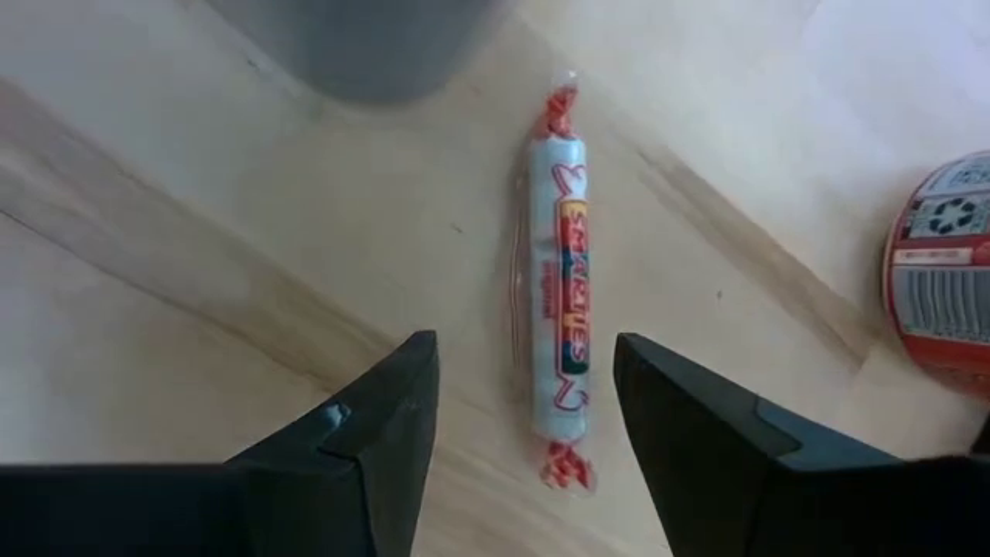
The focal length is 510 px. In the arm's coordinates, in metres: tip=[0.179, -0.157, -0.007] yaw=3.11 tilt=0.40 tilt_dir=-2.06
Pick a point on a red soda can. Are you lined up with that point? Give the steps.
Red soda can: pixel (944, 279)
Where the gripper would land: (540, 361)
Gap right in the picture ≈ 0.098 m
Gap up in the picture ≈ 0.017 m
Picture right, in the arm's axes = (cos(yaw), sin(yaw)) = (cos(3.11), sin(3.11)) = (-1.000, 0.032)
Picture up, in the arm's axes = (-sin(yaw), cos(yaw)) = (-0.032, -1.000)
Move = gap right × picture right + gap up × picture up = 0.098 × (-1.000, 0.032) + 0.017 × (-0.032, -1.000) = (-0.099, -0.014) m
Target = tip + move = (0.179, -0.157) + (-0.099, -0.014) = (0.080, -0.171) m
Distance to move = √((-0.099)² + (-0.014)²) = 0.100 m
Lined up (within 0.02 m)? 0.100 ≥ 0.02, so no
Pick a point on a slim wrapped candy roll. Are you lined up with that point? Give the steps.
Slim wrapped candy roll: pixel (557, 279)
Where the gripper would land: (540, 361)
Gap right in the picture ≈ 0.003 m
Gap up in the picture ≈ 0.018 m
Picture right, in the arm's axes = (cos(yaw), sin(yaw)) = (cos(3.11), sin(3.11)) = (-1.000, 0.032)
Picture up, in the arm's axes = (-sin(yaw), cos(yaw)) = (-0.032, -1.000)
Move = gap right × picture right + gap up × picture up = 0.003 × (-1.000, 0.032) + 0.018 × (-0.032, -1.000) = (-0.004, -0.018) m
Target = tip + move = (0.179, -0.157) + (-0.004, -0.018) = (0.175, -0.175) m
Distance to move = √((-0.004)² + (-0.018)²) = 0.018 m
Lined up (within 0.02 m)? 0.018 < 0.02, so yes
